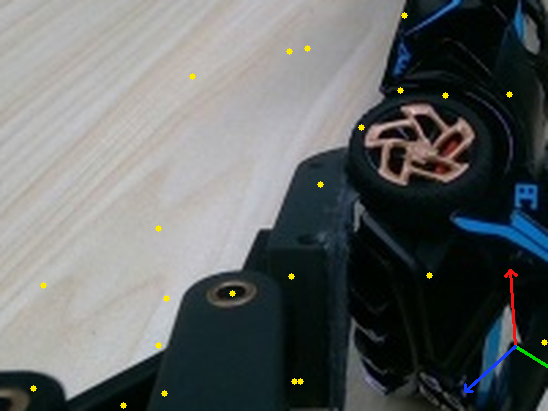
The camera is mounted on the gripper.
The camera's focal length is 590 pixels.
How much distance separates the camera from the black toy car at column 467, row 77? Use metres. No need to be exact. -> 0.09
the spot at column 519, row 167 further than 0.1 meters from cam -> No
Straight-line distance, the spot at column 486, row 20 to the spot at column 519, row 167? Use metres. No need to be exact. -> 0.03
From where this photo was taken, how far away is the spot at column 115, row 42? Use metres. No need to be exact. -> 0.22
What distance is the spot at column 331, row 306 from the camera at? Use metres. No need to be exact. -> 0.07
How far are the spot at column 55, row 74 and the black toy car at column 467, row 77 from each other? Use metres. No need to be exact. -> 0.17
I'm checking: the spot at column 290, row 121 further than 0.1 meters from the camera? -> Yes
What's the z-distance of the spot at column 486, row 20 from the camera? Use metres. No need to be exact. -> 0.09
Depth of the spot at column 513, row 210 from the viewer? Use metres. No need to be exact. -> 0.08
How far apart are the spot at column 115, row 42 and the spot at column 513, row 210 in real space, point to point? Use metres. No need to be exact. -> 0.18
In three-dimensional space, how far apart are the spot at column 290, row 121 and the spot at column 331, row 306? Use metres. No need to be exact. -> 0.12
